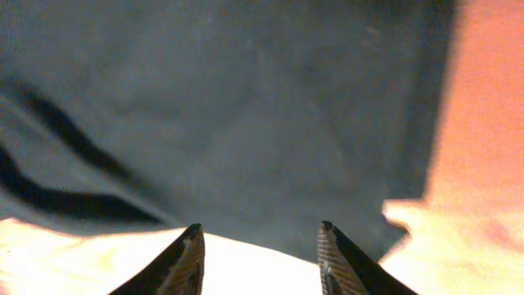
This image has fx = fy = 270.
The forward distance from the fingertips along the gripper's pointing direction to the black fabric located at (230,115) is 135 mm.
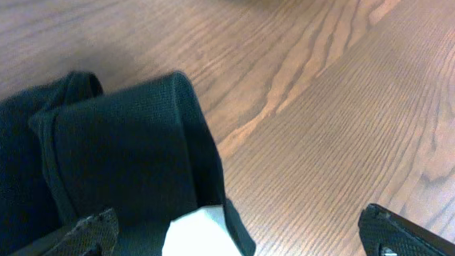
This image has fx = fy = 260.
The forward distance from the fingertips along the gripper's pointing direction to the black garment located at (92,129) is 73 mm.
